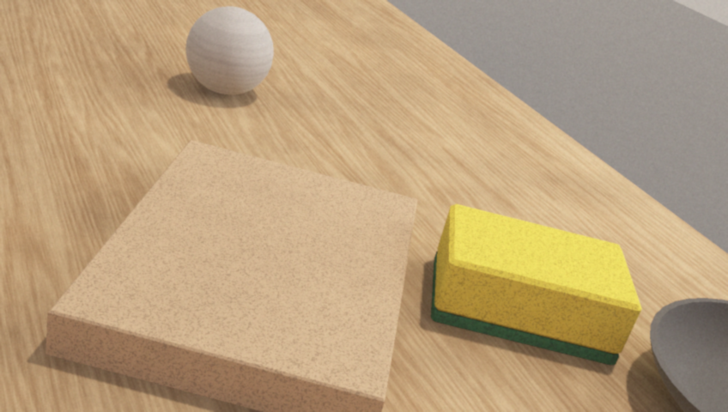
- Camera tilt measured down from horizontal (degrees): 28°
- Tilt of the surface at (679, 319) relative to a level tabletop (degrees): 55°
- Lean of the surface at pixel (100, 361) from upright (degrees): 0°
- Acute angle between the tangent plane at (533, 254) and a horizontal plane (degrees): 0°
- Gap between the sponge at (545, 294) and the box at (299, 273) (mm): 15 millimeters
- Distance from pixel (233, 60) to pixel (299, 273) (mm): 209 millimeters
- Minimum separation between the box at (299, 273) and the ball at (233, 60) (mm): 95 millimeters
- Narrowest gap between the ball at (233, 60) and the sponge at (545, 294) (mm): 181 millimeters
